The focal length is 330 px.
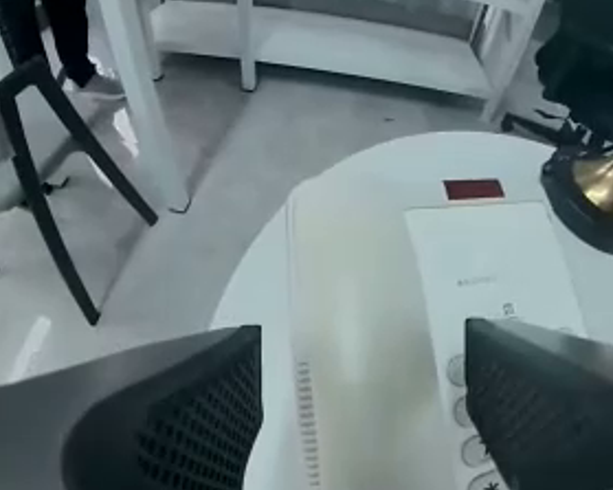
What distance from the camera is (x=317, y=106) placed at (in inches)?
53.95

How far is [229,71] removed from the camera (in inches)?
58.46

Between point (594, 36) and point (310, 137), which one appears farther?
point (310, 137)

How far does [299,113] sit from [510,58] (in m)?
0.989

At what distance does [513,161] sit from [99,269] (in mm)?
1070

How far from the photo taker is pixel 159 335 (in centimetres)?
87.3

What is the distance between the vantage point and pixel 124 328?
87.3 cm

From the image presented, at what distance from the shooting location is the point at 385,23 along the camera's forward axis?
157.8cm

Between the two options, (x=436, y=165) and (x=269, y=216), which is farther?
(x=269, y=216)

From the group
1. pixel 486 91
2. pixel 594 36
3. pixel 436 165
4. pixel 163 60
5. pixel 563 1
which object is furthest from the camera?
pixel 163 60

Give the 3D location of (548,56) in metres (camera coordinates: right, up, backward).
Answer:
(0.906, 0.683, -0.909)

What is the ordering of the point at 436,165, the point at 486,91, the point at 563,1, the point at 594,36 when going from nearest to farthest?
the point at 436,165
the point at 594,36
the point at 563,1
the point at 486,91

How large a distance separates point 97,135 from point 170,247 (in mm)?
668

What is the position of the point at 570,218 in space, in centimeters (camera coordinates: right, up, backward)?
(23.8, 1.3, -24.8)

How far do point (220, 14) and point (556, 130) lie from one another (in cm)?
184.6

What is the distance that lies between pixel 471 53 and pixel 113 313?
6.399 feet

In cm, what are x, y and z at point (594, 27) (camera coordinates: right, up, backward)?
(111.9, 80.6, -81.5)

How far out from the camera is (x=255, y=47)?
1354 mm

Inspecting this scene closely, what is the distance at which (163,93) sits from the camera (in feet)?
4.531

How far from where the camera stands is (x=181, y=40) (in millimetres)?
1370

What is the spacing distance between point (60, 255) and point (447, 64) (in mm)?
1682

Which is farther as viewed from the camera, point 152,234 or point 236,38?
point 236,38

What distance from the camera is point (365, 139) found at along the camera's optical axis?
127.4 centimetres
